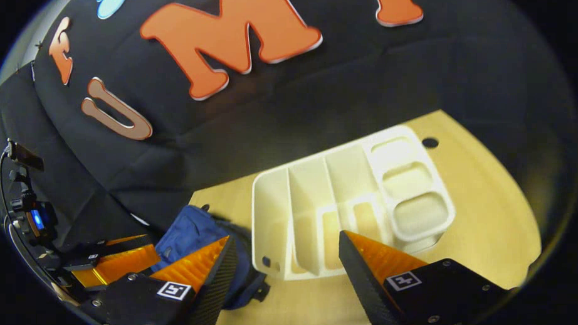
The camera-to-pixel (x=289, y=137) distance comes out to 559 mm.
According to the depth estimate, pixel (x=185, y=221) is 468 mm from the camera.
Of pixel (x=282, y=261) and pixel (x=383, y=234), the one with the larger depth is pixel (x=282, y=261).
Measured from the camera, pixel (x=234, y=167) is 651 mm away.
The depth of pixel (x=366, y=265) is 95 mm.
